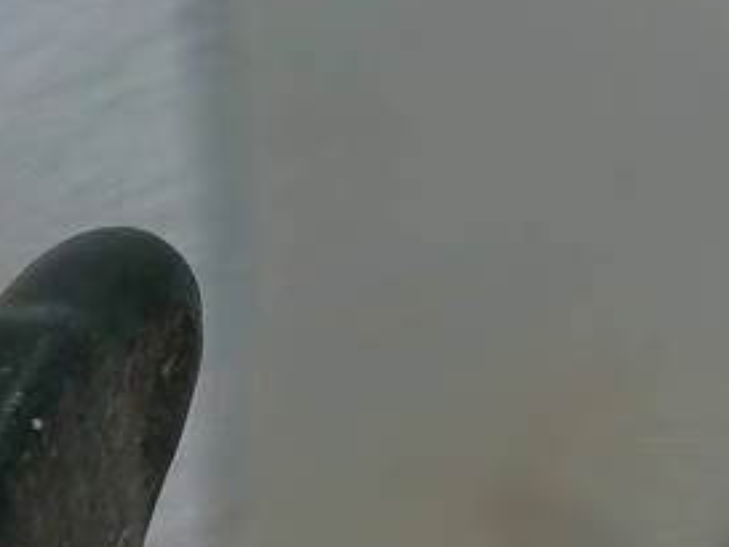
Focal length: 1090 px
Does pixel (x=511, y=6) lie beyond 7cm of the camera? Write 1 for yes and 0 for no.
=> 1
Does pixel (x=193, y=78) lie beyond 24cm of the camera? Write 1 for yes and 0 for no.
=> 0
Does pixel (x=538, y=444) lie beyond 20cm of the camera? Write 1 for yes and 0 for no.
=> 0
